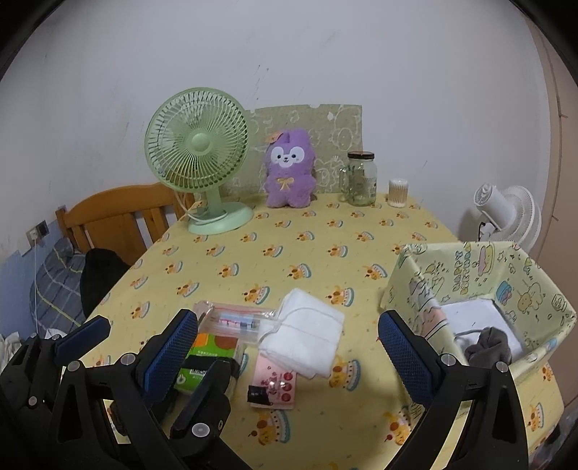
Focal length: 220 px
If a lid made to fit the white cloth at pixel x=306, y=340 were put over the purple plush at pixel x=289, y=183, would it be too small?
yes
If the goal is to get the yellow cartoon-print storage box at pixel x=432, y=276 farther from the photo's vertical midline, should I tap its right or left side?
left
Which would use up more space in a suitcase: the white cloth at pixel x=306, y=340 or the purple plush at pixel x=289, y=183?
the purple plush
